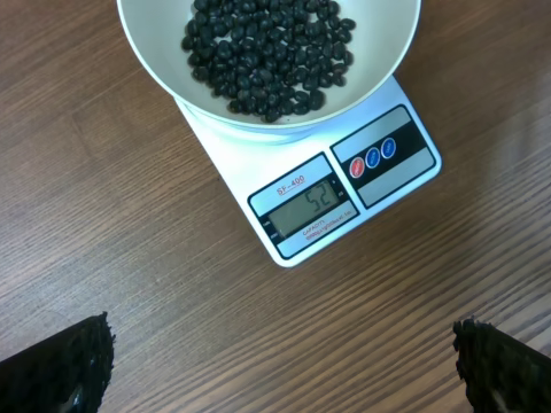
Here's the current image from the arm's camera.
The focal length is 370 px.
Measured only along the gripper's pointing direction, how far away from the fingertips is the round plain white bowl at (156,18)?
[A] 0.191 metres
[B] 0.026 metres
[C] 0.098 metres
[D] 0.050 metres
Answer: A
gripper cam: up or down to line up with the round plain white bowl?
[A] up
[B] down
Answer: A
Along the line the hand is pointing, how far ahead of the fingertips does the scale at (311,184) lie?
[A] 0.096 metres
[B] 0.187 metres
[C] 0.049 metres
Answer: B
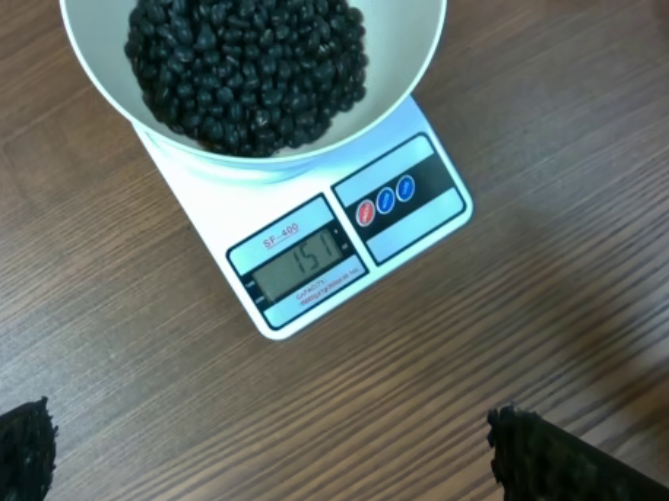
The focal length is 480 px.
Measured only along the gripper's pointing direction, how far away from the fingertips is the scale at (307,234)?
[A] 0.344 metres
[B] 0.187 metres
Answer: B
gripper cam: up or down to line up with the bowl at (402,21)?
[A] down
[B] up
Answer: B
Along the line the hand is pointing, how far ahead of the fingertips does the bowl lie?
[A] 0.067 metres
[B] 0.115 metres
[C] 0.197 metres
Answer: C
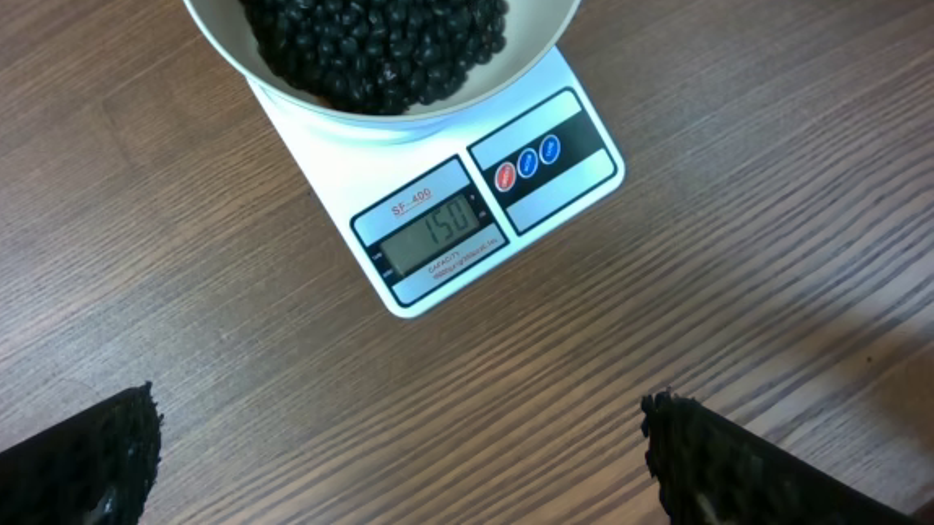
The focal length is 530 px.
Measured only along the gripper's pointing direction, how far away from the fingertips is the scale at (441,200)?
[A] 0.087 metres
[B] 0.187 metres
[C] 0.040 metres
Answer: B
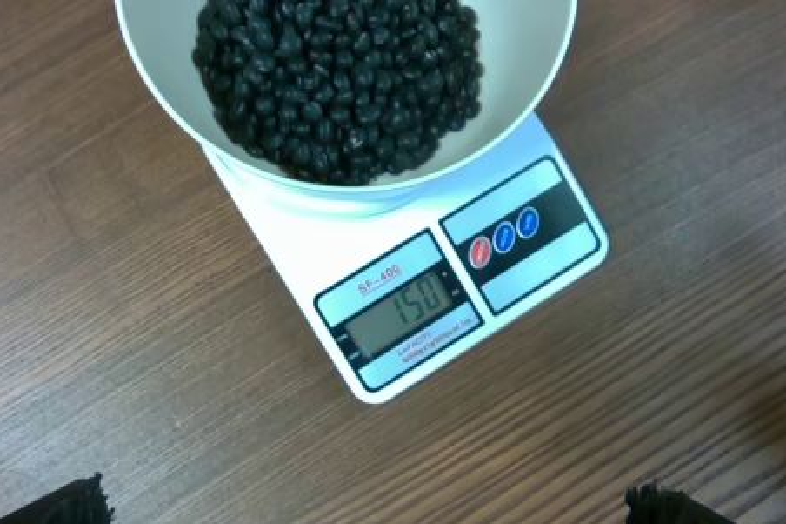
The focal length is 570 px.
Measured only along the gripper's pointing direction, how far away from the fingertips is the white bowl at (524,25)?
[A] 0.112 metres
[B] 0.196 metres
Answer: B
